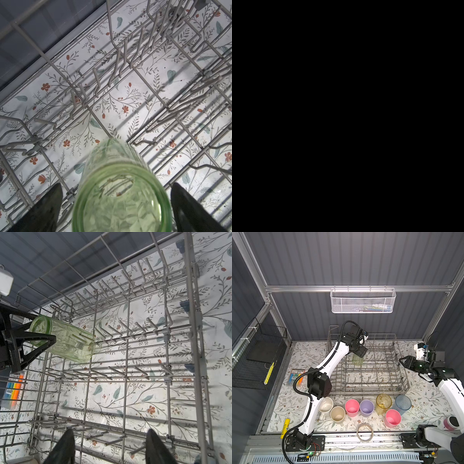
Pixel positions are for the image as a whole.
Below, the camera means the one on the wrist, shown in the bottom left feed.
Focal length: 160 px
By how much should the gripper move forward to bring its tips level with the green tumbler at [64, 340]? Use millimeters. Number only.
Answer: 235
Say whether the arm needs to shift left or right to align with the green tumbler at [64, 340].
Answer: left
